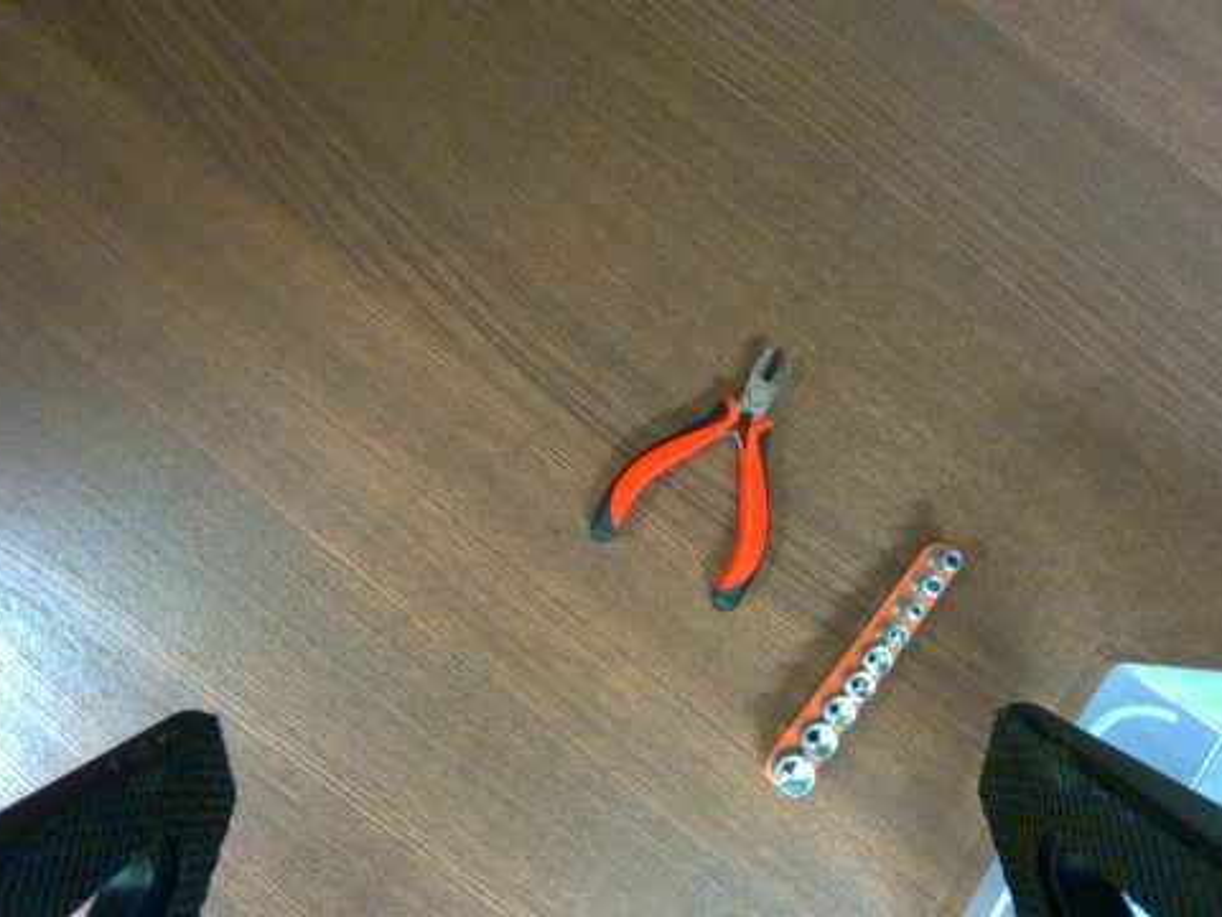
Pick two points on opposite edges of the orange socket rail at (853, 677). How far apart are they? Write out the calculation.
Real span ≈ 12.0 cm
Edge pixels: (779, 787), (944, 545)
Apparent span = sqrt((944 - 779)^2 + (787 - 545)^2) = 293 px
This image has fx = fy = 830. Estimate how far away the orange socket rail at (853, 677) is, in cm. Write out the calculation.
Depth = focal length * real span / apparent span = 830 * 12.0 / 293 = 34.0 cm
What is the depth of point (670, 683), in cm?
34.4
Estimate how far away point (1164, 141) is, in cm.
38.3
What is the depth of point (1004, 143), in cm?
37.9
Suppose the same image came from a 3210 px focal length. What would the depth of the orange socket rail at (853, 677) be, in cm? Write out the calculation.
Depth = focal length * real span / apparent span = 3210 * 12.0 / 293 = 131.5 cm
